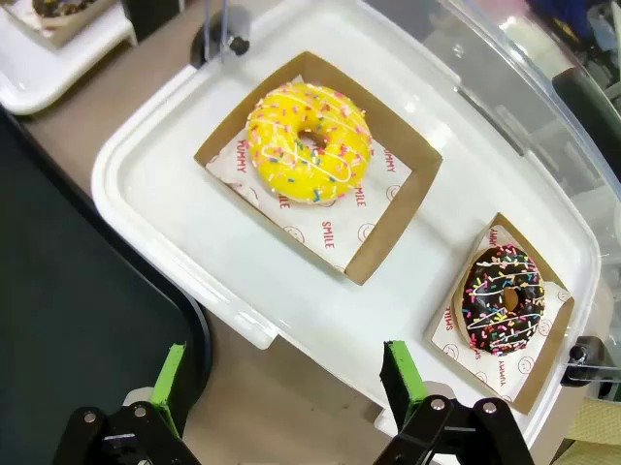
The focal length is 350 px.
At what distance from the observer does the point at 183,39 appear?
26.9 cm

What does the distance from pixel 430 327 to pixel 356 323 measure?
0.205 feet

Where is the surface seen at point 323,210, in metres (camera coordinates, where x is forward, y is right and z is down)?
(0.260, 0.009, -0.021)

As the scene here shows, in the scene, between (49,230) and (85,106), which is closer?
(49,230)

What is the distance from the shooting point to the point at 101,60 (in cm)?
24.8

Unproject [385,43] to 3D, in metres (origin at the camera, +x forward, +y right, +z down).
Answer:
(0.305, 0.074, -0.195)

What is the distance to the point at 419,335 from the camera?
0.866ft

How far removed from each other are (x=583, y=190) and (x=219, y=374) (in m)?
0.39

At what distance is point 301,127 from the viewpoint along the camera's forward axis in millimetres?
244

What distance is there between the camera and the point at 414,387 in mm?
102

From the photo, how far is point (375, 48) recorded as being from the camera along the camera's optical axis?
30.6 cm

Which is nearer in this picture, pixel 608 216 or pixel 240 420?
pixel 240 420

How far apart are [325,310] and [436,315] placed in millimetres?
93

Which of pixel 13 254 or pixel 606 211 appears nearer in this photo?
pixel 13 254

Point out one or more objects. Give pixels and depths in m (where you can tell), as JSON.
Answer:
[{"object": "sprinkled dark donut", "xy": [504, 299], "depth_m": 0.253}, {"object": "yellow donut", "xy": [310, 142]}]

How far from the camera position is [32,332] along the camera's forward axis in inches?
7.95

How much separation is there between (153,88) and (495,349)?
1.156ft

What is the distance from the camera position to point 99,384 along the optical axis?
21.0 cm
